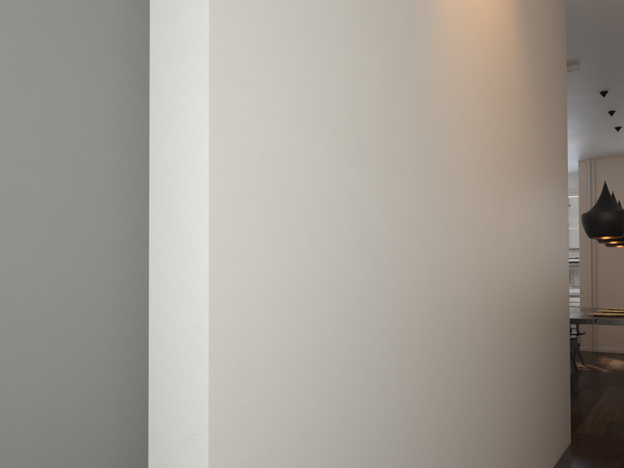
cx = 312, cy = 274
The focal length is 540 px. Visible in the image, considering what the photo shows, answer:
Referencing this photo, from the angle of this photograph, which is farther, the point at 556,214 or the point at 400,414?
the point at 556,214

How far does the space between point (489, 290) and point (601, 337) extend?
683 cm

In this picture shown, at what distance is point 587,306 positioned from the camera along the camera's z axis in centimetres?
785

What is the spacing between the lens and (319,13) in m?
1.05

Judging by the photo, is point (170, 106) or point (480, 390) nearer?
point (170, 106)

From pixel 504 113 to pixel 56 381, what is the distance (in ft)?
6.21

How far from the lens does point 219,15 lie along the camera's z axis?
82 cm

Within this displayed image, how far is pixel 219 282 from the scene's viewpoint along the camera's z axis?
2.66 feet

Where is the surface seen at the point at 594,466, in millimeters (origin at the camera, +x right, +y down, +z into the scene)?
(1516, 1030, 2892)

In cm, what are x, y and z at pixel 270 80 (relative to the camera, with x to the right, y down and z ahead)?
(-7, -33, 92)

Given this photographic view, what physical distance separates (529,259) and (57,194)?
1966 millimetres

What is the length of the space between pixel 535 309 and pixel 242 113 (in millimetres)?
2126

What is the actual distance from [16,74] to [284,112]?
1053 mm

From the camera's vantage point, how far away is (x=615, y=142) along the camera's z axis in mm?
6916

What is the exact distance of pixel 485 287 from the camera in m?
1.92

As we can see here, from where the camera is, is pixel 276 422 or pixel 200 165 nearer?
pixel 200 165

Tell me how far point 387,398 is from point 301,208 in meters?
0.53

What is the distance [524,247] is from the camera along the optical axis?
241 centimetres

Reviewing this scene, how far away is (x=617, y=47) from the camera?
4.12 m

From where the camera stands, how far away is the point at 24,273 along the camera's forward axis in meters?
1.57

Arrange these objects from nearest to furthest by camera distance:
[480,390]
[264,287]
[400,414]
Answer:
[264,287] < [400,414] < [480,390]

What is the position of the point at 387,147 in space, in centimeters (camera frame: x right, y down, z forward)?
(18, -30, 129)

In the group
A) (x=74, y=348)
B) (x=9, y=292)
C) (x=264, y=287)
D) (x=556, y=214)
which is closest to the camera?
(x=264, y=287)
